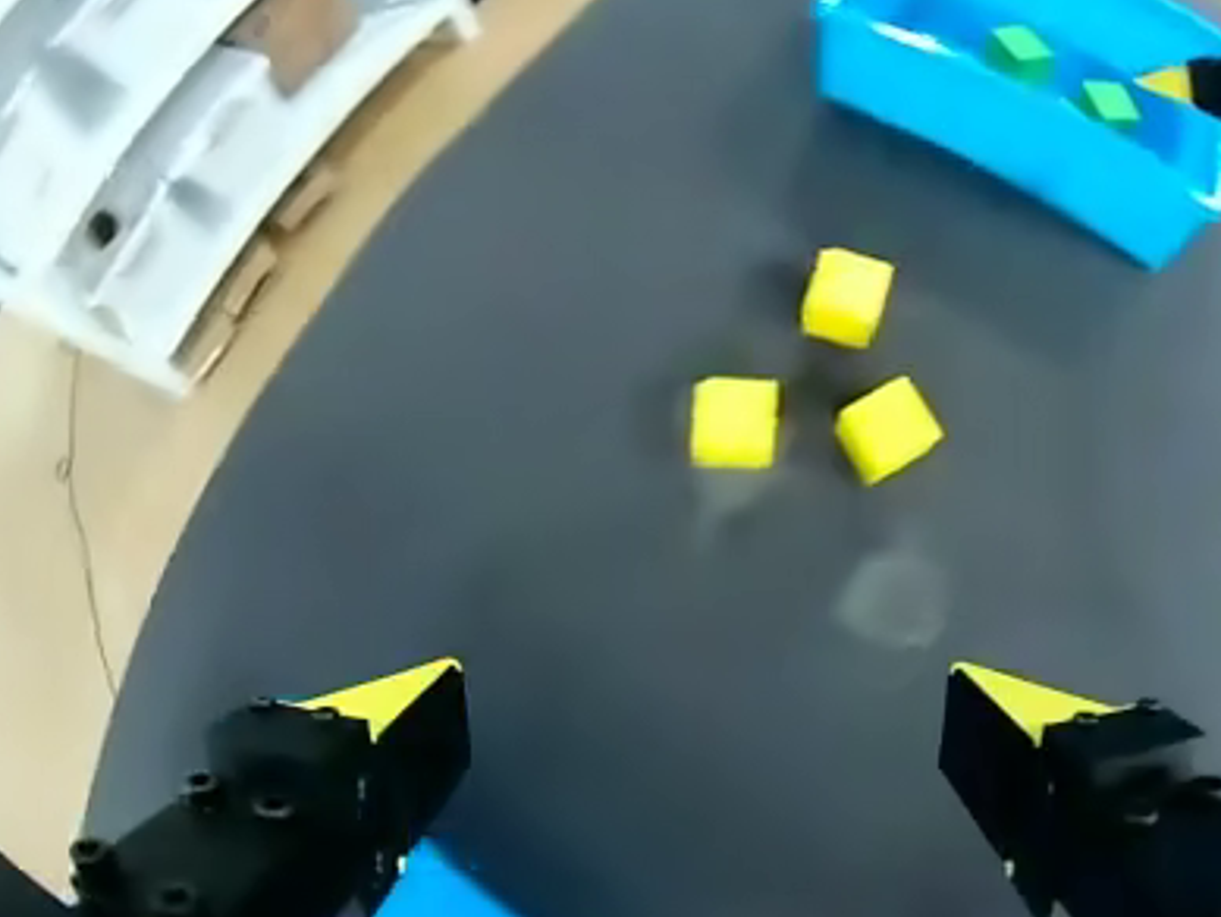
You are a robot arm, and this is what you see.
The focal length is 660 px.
Q: If a hand at the photo's centre retreats from the green cube @ (1018, 48), does it go right or left?
A: left
Q: To make the small yellow plastic cube @ (729, 403) bump the green cube @ (1018, 48) by a sideways shove, should the shove go rightward or leftward, as the camera sees it?
A: rightward
